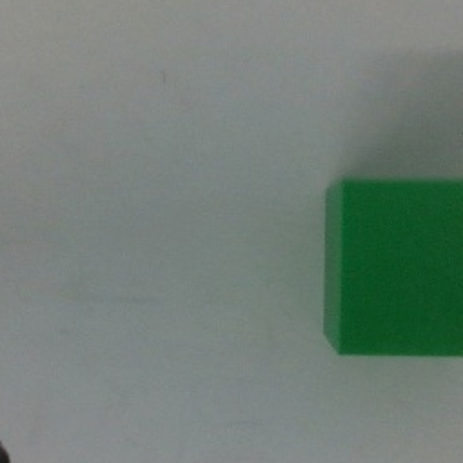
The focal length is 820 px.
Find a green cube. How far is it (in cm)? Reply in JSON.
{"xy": [423, 265], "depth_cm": 22.5}
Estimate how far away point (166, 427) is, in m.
0.28
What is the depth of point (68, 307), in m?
0.28
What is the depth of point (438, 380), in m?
0.28
